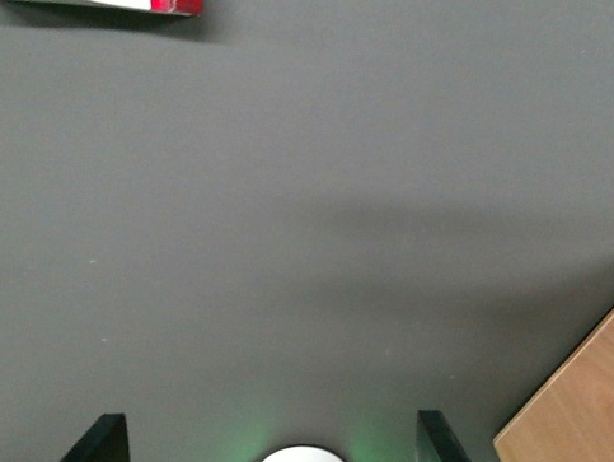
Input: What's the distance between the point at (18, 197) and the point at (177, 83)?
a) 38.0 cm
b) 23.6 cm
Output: b
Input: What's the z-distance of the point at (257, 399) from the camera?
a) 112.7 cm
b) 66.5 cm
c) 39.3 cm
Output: b
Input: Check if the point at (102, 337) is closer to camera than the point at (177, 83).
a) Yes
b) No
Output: b
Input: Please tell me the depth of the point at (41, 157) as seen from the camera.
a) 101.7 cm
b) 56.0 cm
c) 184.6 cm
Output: b
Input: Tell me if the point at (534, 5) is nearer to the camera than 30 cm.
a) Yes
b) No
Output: b
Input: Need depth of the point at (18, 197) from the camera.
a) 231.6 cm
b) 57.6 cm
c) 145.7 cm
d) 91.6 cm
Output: b
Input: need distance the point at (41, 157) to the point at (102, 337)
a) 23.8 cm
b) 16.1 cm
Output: a
